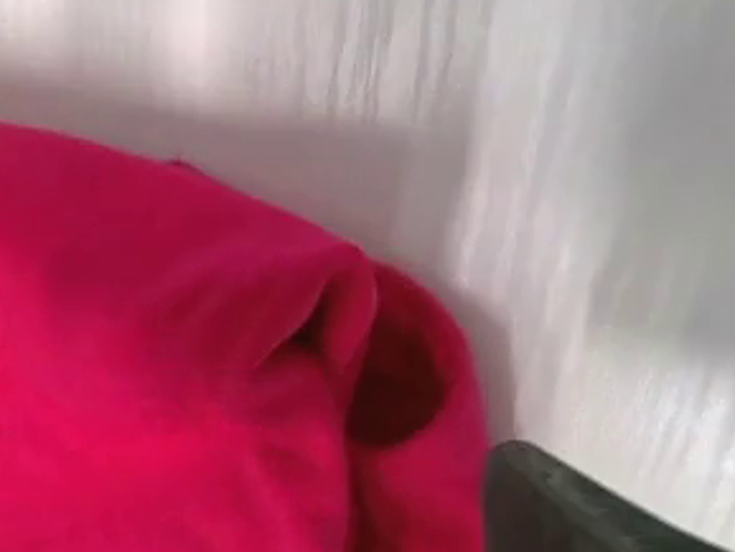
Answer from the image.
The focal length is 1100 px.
**How far away from the viewer does the surface at (x=520, y=227) sit?**
17.1 cm

**How far away from the viewer does the surface at (x=326, y=448) sit?**
16.3 cm

**How far away from the viewer does the surface at (x=227, y=36) sit?**
18.3 cm

**How far away from the viewer does the surface at (x=609, y=431) sit?**
17.7 cm

**How far away from the viewer does the surface at (x=532, y=337) sit?**
17.7 cm

